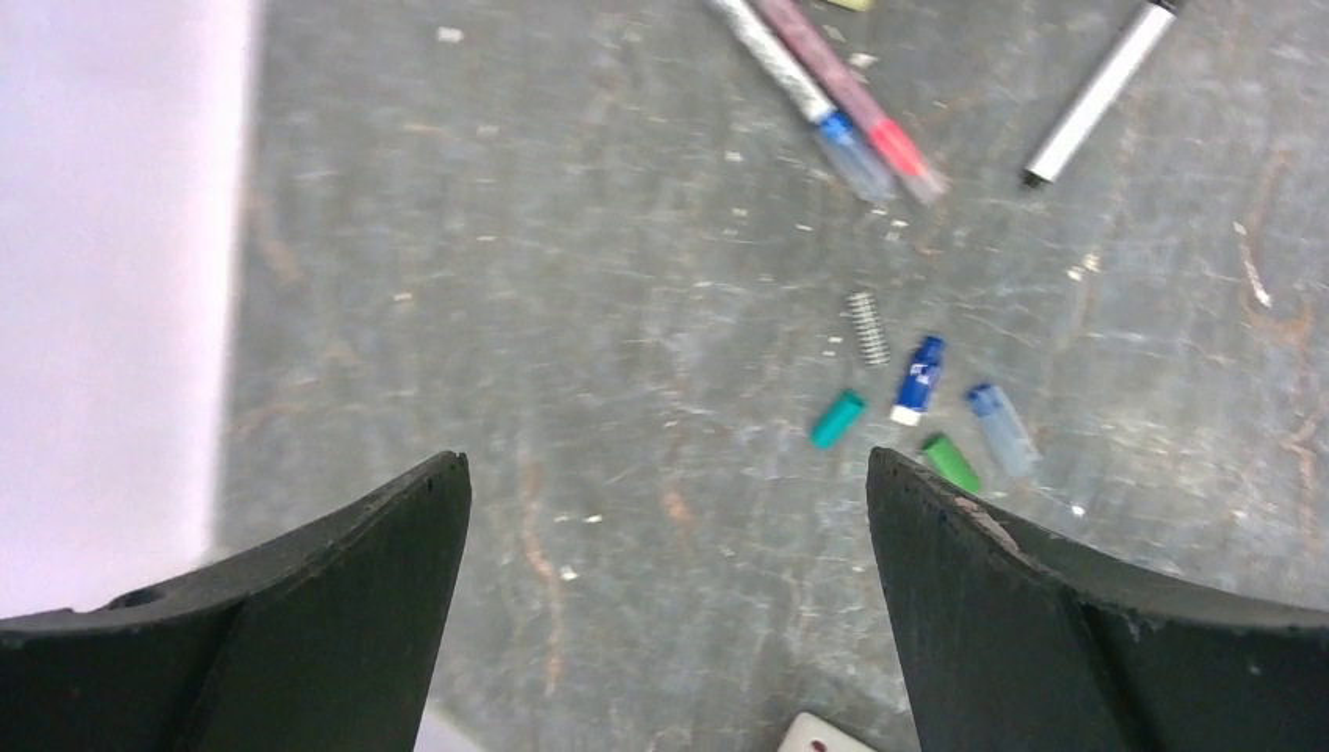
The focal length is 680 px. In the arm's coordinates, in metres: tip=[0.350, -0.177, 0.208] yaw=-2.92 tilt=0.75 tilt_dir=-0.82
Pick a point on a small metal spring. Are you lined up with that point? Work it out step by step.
Small metal spring: at (873, 348)
Spot straight below the gripper: (845, 322)
Error right in the picture ≈ 0.014 m
Error up in the picture ≈ -0.011 m
Picture right, in the arm's axes = (cos(yaw), sin(yaw)) = (cos(-2.92), sin(-2.92)) = (-0.976, -0.220)
Picture up, in the arm's axes = (-sin(yaw), cos(yaw)) = (0.220, -0.976)
Move = error right · picture right + error up · picture up = 0.014 · (-0.976, -0.220) + (-0.011) · (0.220, -0.976) = (-0.016, 0.008) m
New position = tip + move = (0.350, -0.177) + (-0.016, 0.008) = (0.334, -0.169) m
Length of the move = √((-0.016)² + 0.008²) = 0.018 m
Lined up (within 0.02 m)? 0.018 < 0.02, so yes
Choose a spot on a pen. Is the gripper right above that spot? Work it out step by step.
Pen: at (1086, 102)
Spot straight below the gripper: (845, 322)
Error right in the picture ≈ 0.089 m
Error up in the picture ≈ 0.094 m
Picture right, in the arm's axes = (cos(yaw), sin(yaw)) = (cos(-2.92), sin(-2.92)) = (-0.976, -0.220)
Picture up, in the arm's axes = (-sin(yaw), cos(yaw)) = (0.220, -0.976)
Move = error right · picture right + error up · picture up = 0.089 · (-0.976, -0.220) + 0.094 · (0.220, -0.976) = (-0.066, -0.111) m
New position = tip + move = (0.350, -0.177) + (-0.066, -0.111) = (0.284, -0.288) m
Length of the move = √((-0.066)² + (-0.111)²) = 0.129 m
Lined up (within 0.02 m)? 0.129 ≥ 0.02, so no
